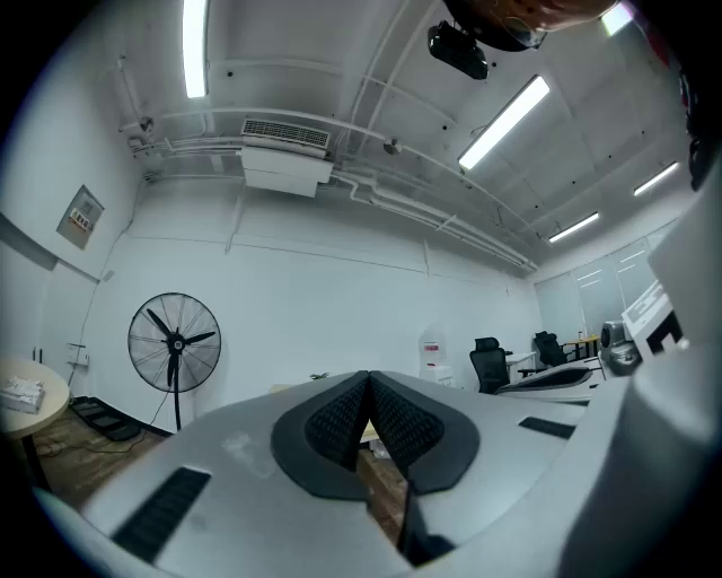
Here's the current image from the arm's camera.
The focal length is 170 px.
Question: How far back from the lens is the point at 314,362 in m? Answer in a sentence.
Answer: The z-distance from the camera to the point at 314,362 is 1.52 metres.

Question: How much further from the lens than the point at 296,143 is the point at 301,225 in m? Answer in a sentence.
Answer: Seen from the camera, the point at 301,225 lies further off than the point at 296,143 by about 0.62 metres.

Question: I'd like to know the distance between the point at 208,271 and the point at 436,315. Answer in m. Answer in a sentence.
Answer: The direct distance between the point at 208,271 and the point at 436,315 works out to 2.76 metres.

